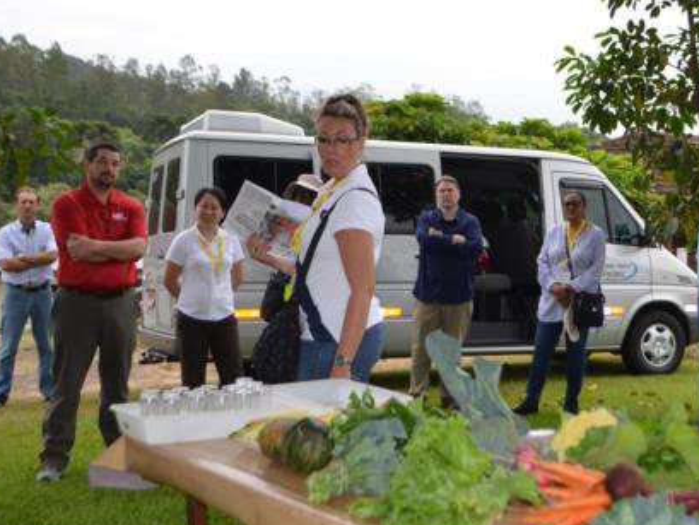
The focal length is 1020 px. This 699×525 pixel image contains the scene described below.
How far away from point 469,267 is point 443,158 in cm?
240

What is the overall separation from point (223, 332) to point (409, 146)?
392cm

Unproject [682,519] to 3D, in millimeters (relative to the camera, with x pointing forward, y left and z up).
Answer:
(1611, -535, -414)

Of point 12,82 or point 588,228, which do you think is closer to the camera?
point 588,228

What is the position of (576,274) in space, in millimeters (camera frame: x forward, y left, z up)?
(8031, -1820, -100)

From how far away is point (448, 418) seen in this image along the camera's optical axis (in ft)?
7.28

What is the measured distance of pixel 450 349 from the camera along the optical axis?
8.70ft

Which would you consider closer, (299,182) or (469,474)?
(469,474)

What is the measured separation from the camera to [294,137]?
9.88 m

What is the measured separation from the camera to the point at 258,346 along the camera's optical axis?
396 centimetres

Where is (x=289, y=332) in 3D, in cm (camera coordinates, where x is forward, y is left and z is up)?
(383, 22, -26)

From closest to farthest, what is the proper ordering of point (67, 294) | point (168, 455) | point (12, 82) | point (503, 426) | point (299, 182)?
point (503, 426)
point (168, 455)
point (299, 182)
point (67, 294)
point (12, 82)

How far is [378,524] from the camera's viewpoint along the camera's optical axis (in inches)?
81.5

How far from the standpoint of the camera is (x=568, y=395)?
8.22 meters

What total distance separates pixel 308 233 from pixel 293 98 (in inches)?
3066

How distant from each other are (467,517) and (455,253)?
6525mm

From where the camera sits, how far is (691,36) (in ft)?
23.9

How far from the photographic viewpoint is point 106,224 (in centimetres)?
618

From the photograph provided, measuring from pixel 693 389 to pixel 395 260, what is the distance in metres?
3.33

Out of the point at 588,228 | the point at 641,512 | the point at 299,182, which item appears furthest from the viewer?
the point at 588,228

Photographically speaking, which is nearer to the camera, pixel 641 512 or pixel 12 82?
pixel 641 512

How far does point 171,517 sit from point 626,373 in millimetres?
7295

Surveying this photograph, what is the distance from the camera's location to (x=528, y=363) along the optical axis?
12983mm
